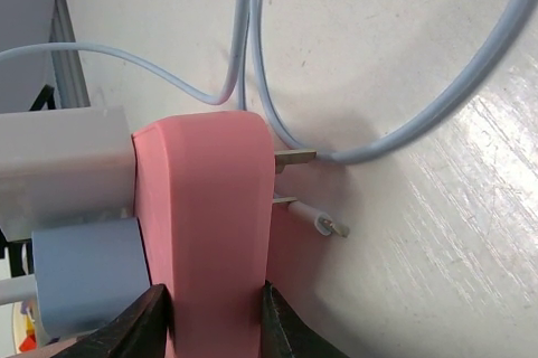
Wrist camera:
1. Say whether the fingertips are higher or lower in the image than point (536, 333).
Higher.
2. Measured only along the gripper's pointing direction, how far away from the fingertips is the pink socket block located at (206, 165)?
About 0.7 centimetres.
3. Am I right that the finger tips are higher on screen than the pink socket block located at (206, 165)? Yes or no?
No.
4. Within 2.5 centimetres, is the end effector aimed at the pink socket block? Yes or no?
no
